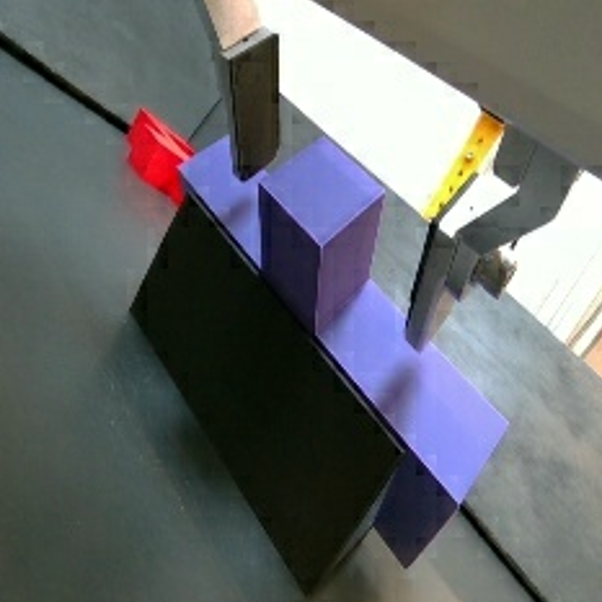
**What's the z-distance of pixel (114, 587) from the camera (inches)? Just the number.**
3.6

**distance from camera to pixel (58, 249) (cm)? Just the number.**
17.7

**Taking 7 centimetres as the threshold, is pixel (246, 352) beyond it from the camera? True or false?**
True.

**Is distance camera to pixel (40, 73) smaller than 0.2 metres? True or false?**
False.

